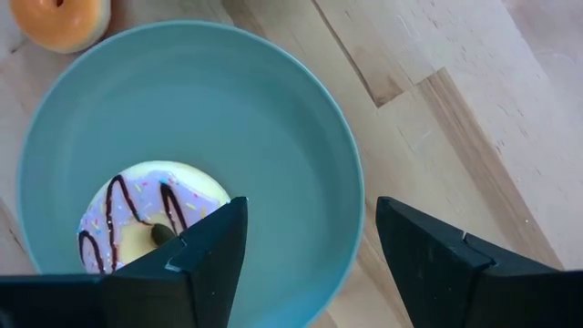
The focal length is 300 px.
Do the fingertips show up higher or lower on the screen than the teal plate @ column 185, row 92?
lower
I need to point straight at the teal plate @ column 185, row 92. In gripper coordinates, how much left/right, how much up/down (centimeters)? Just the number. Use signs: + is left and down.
+7.1, -3.5
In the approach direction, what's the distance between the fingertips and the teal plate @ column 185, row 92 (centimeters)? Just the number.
7.7
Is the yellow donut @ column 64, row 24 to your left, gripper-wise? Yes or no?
yes
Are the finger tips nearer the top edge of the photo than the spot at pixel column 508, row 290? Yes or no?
yes
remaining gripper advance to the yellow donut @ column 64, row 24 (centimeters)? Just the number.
7.4
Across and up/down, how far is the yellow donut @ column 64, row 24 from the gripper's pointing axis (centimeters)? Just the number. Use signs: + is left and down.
+12.9, -7.0
